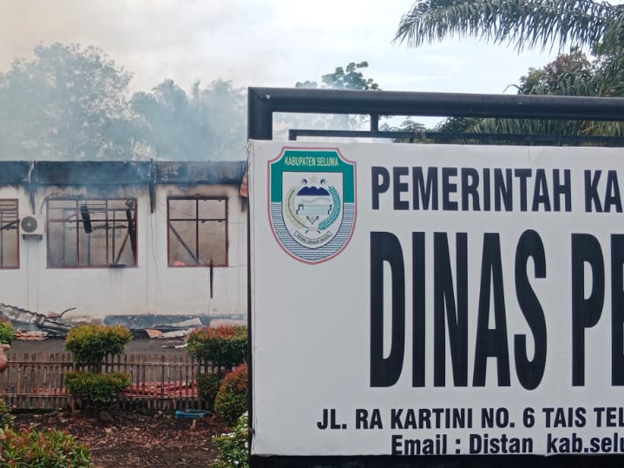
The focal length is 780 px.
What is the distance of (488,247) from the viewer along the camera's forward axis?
8.09ft

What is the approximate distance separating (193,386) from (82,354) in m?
1.51

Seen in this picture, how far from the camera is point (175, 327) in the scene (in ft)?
61.0

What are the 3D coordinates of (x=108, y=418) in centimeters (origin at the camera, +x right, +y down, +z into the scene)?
(-250, 226, 932)

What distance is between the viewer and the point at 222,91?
5067cm

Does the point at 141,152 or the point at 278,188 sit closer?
the point at 278,188

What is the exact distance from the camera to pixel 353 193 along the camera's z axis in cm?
237

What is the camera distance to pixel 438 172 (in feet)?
8.04

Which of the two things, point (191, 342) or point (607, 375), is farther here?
point (191, 342)

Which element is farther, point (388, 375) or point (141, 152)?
point (141, 152)

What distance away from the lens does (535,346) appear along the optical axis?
2.49m

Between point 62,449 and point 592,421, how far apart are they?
3217mm

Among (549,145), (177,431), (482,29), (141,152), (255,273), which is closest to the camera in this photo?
(255,273)

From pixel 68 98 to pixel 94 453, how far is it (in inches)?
1633

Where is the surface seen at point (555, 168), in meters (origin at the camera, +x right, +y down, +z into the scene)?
(0.73, -0.20, 2.54)

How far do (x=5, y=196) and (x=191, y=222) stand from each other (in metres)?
4.59

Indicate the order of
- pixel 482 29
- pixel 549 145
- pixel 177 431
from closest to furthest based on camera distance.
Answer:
pixel 549 145 < pixel 177 431 < pixel 482 29

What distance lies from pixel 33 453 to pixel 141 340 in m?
13.7

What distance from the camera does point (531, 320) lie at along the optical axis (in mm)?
2487

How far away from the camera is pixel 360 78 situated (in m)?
31.2

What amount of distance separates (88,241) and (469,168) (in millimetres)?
17494

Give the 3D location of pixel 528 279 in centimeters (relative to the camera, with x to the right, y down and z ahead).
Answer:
(64, 14, 250)

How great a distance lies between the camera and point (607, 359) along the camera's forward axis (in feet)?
8.31
